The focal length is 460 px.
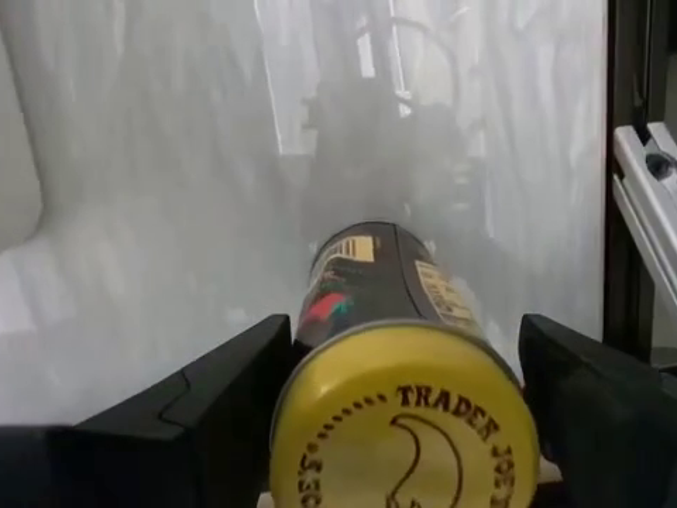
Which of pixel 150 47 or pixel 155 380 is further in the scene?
pixel 155 380

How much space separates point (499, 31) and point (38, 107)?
0.172 m

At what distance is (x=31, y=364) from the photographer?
0.203 m

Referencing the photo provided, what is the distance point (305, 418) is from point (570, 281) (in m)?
0.161

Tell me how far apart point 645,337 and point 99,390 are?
246 millimetres

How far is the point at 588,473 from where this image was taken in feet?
0.248

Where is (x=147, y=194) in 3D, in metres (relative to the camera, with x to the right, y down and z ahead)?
(-0.074, -0.023, 0.183)

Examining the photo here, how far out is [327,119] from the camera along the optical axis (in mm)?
174

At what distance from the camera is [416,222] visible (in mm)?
186

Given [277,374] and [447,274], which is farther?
[447,274]

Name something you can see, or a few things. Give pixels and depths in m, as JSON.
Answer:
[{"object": "black frame rail", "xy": [633, 291], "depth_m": 0.194}, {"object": "yellow-lidded amber jar", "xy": [380, 282], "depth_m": 0.109}]

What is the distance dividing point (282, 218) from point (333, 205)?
0.021 metres

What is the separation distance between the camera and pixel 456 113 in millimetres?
174

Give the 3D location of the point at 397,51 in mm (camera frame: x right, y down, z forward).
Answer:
(22, -75, 167)

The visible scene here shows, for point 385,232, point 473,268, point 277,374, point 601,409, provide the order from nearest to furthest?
point 601,409 < point 277,374 < point 385,232 < point 473,268

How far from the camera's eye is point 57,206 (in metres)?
0.183

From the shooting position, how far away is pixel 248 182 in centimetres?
18.1

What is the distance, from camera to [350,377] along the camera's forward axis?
0.074 metres
